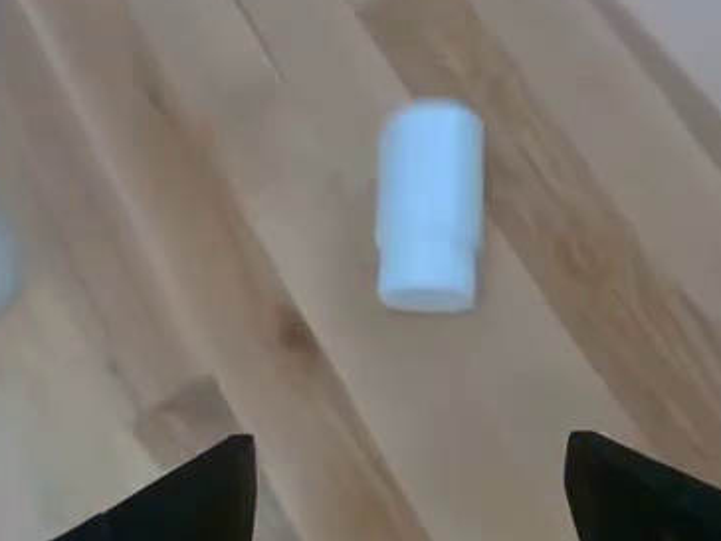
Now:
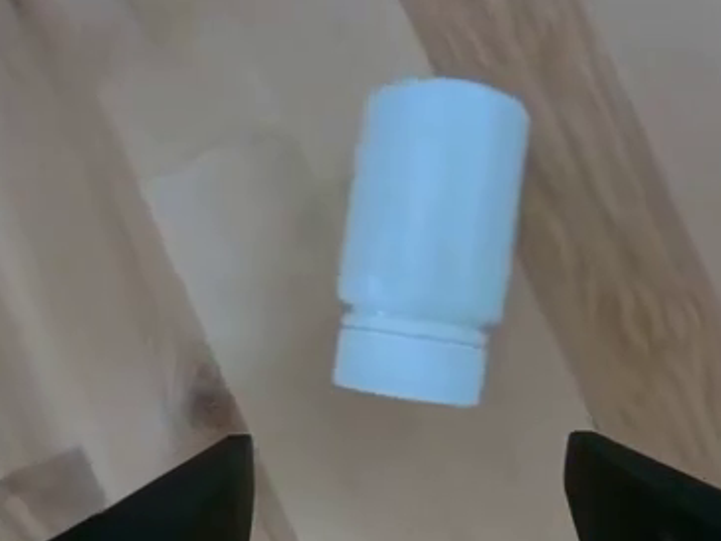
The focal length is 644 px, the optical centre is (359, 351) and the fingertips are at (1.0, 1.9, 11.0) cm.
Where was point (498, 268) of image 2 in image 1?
[473, 212]
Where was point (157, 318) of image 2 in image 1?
[257, 282]
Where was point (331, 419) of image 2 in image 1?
[379, 334]
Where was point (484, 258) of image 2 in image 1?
[463, 206]
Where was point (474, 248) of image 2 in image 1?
[456, 199]
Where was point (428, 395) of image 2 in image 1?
[442, 306]
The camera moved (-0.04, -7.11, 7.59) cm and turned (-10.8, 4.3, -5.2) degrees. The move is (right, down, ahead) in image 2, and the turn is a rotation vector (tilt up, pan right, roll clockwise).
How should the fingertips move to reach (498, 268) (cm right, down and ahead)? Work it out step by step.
Same point in image 1: (473, 212)
Lens distortion: small
Without the rotation = (473, 212) rotated by (10.8, -4.3, 5.2) degrees = (447, 90)
Parallax in y = 90 - 268 = -178 px
Pixels from centre = 90 - 351 = -261 px
Depth = (focal length · move down - pixels from centre · move ahead) / parallax = (644 · (-7.11) - (-261) · 7.59) / (-178) = (-4578.84 - (-1980.99)) / (-178) = -2597.85 / (-178) = 14.6 cm
Right of the camera = (x - centre x) · depth / focal length = (498 - 359) · 14.6 / 644 = 3.2 cm
Down from the camera = (y - centre y) · depth / focal length = (268 - 351) · 14.6 / 644 = -1.9 cm
From the fingertips = (right, down, depth) - fingertips = (3.2, -1.9, 14.6) - (1.0, 1.9, 11.0) = (2.2, -3.8, 3.6) cm
Would closing now pinch that exact spot? no
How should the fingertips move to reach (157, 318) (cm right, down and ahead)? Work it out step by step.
Same point in image 1: (257, 282)
Lens distortion: small
Without the rotation = (257, 282) rotated by (10.8, -4.3, 5.2) degrees = (214, 141)
Parallax in y = 141 - 318 = -177 px
Pixels from centre = 141 - 351 = -210 px
Depth = (focal length · move down - pixels from centre · move ahead) / parallax = (644 · (-7.11) - (-210) · 7.59) / (-177) = (-4578.84 - (-1593.9)) / (-177) = -2984.94 / (-177) = 16.9 cm
Right of the camera = (x - centre x) · depth / focal length = (157 - 359) · 16.9 / 644 = -5.3 cm
Down from the camera = (y - centre y) · depth / focal length = (318 - 351) · 16.9 / 644 = -0.9 cm
From the fingertips = (right, down, depth) - fingertips = (-5.3, -0.9, 16.9) - (1.0, 1.9, 11.0) = (-6.3, -2.8, 5.9) cm
Would closing now pinch that exact spot? no
